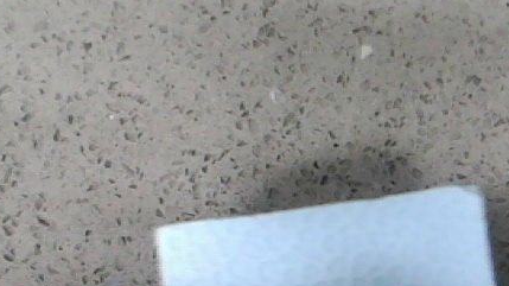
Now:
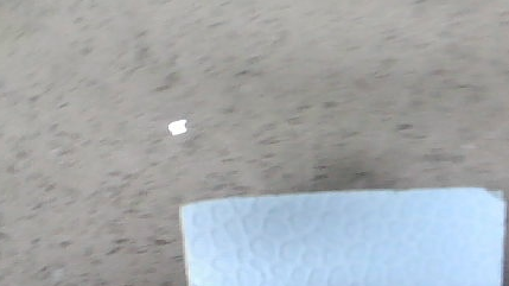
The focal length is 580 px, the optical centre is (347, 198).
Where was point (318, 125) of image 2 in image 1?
[462, 104]
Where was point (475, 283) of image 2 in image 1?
moved
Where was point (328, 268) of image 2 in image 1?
moved
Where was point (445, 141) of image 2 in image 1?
out of view
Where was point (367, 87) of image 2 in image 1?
out of view
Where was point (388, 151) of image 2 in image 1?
out of view
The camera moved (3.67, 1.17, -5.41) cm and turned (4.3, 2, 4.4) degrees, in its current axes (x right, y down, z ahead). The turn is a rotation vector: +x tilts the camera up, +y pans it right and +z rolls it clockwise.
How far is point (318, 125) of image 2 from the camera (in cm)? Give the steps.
In image 1: (462, 104)
Lens distortion: small
With the camera's turn undone = (462, 104) rotated by (-4.3, -2, -4.4) degrees = (434, 141)
Parallax in x = 434 − 318 = 116 px
Pixels from centre = 434 − 347 = 87 px
Depth = (focal length × move right − pixels from centre × move ahead) ÷ parallax = (580 × 3.67 − 87 × (-5.41)) ÷ 116 = (2128.6 − (-470.67)) ÷ 116 = 2599.27 ÷ 116 = 22.4 cm
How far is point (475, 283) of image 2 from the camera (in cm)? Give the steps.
In image 1: it moved, so can't triangulate
Estimated depth ≈ 10.5 cm
